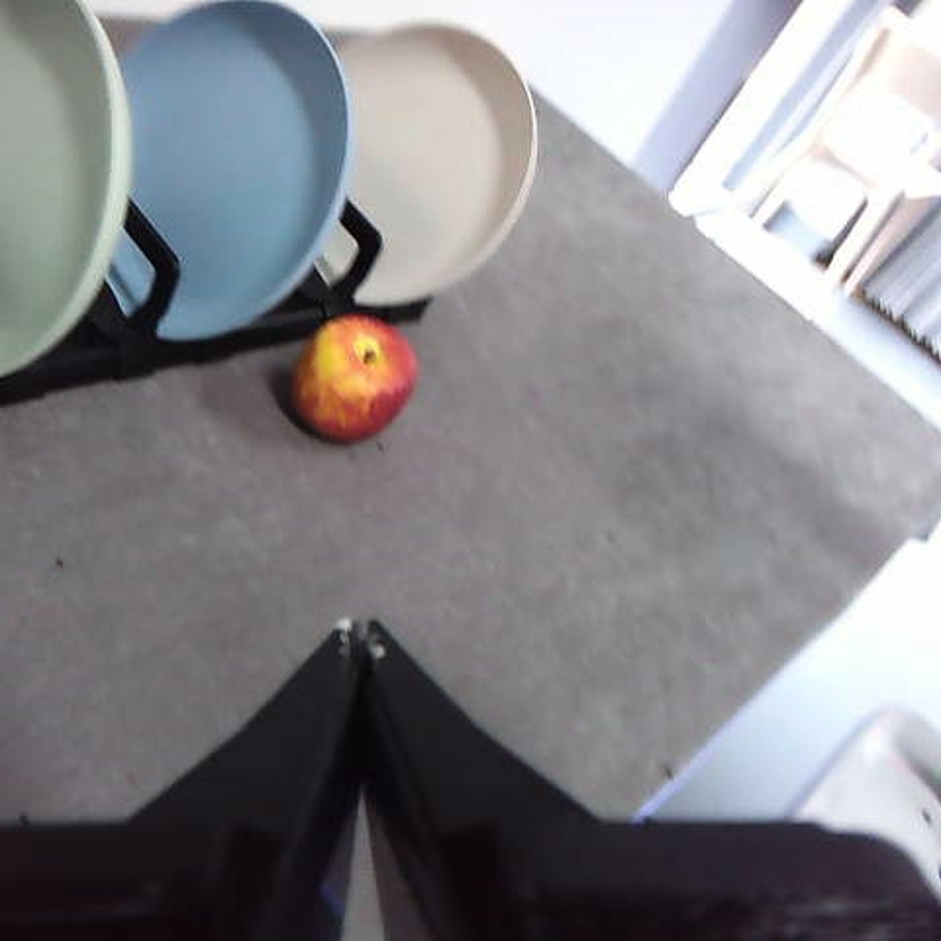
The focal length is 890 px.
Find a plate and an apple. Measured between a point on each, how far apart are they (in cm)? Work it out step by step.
Plate: at (2, 132), depth ≈ 46.1 cm
Apple: at (355, 373), depth ≈ 51.1 cm
Offset across the image ≈ 21.7 cm
Depth offset = 51.1 - 46.1 = 5.0 cm
Distance = sqrt(offset across the image^2 + depth offset^2) = sqrt(21.7^2 + 5.0^2) = 22.3 cm
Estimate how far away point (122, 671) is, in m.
0.402
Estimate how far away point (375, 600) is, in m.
0.483
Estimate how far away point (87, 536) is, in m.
0.442
